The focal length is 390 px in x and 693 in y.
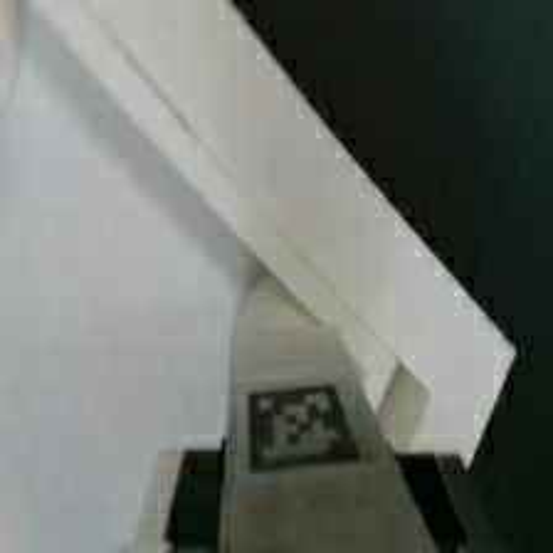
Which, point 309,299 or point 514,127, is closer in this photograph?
point 309,299

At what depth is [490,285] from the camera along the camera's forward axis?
0.146 meters

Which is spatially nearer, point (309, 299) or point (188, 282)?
point (309, 299)

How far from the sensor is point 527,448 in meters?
0.158

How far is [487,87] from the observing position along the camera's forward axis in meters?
0.134

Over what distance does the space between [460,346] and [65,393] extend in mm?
132

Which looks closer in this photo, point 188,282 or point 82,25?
point 82,25

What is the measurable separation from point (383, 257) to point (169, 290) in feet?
0.238

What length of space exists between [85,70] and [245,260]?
6.1cm

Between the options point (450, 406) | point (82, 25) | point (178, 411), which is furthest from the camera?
point (178, 411)

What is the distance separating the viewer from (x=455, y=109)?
13.5 centimetres

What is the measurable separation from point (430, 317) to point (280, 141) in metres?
0.052

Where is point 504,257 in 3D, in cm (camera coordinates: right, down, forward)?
(8.3, -0.3, 14.5)

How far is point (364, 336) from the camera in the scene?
4.46 inches

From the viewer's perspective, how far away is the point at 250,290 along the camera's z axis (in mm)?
135

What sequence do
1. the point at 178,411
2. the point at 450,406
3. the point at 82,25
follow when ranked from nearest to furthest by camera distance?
the point at 82,25 < the point at 450,406 < the point at 178,411

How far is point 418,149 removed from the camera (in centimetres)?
13.6

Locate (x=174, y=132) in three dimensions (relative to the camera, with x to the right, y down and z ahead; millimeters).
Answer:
(-28, -21, 102)

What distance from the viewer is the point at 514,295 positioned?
0.482 ft

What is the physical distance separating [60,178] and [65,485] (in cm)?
6.4

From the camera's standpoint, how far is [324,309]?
0.111 meters

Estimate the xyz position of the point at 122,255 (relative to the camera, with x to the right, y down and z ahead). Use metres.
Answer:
(-0.054, -0.003, 0.133)

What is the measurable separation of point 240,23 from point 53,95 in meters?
0.067
